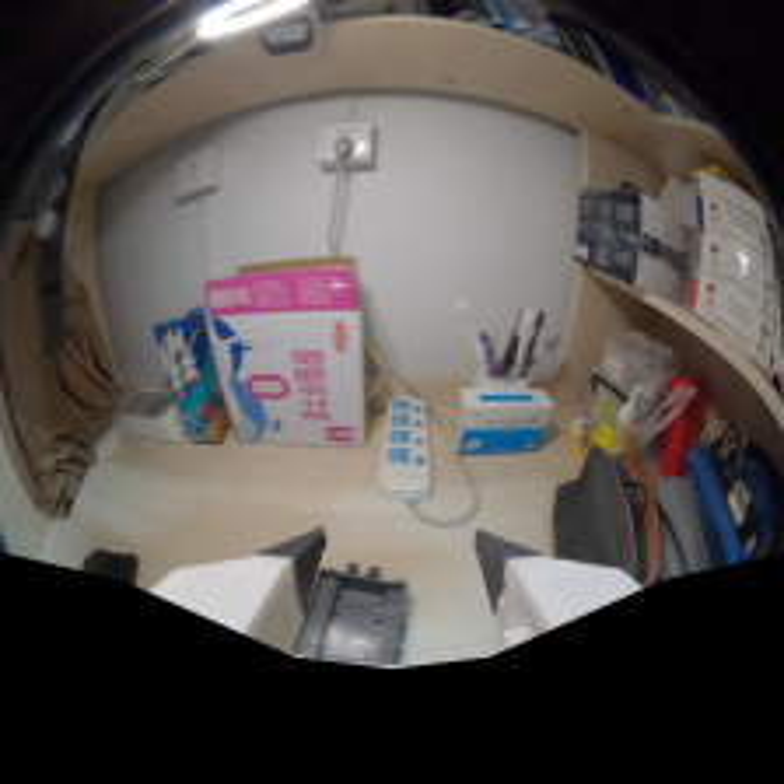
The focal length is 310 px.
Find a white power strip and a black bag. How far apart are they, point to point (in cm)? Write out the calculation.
White power strip: at (407, 446), depth ≈ 44.6 cm
Black bag: at (603, 509), depth ≈ 25.1 cm
Gap in the image plane ≈ 20.9 cm
Depth gap = 44.6 - 25.1 = 19.5 cm
Total distance = √(gap in the image plane² + depth gap²) = √(20.9² + 19.5²) = 28.6 cm
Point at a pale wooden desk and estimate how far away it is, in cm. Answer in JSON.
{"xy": [211, 509], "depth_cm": 35.9}
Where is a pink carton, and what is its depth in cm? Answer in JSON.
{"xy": [288, 358], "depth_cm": 39.7}
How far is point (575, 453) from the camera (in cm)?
47.0
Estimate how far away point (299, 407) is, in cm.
44.0
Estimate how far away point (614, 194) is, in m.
0.268
